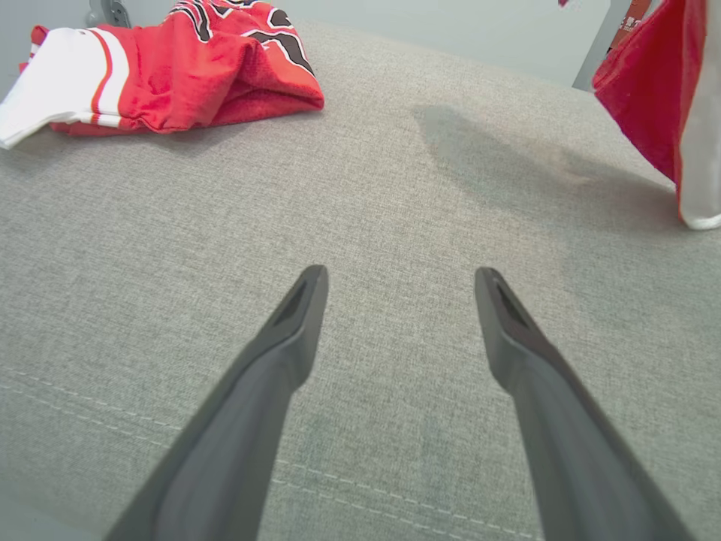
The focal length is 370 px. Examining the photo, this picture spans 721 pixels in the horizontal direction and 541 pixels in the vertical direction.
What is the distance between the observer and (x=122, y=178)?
0.687 feet

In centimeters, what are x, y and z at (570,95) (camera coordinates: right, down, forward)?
(22.0, -18.4, 36.1)

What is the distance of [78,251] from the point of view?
183mm

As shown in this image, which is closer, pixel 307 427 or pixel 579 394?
pixel 579 394

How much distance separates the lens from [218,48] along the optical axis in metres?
0.224

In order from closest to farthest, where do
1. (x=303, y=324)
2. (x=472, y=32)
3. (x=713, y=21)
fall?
(x=303, y=324) < (x=713, y=21) < (x=472, y=32)

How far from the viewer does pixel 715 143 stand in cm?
17.4

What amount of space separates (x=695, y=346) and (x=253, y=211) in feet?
0.792

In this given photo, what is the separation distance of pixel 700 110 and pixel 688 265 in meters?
0.089

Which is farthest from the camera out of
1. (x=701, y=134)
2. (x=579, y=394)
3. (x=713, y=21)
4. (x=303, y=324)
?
(x=701, y=134)

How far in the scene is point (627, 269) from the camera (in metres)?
0.198

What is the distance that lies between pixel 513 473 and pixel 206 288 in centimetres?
15.5

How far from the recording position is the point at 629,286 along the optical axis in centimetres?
19.0

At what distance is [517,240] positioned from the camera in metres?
0.204

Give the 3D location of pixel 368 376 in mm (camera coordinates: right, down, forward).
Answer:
(4, 45, 160)

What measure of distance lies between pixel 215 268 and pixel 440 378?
0.384 ft

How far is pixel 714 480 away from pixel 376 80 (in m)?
0.339

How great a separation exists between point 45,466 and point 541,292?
0.233 metres

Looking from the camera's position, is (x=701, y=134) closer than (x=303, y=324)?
No

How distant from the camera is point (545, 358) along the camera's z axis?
0.071 metres

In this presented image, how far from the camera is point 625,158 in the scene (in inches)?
10.78

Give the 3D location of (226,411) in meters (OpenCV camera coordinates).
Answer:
(-0.024, 0.025, 0.067)

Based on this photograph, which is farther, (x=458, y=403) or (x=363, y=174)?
(x=363, y=174)
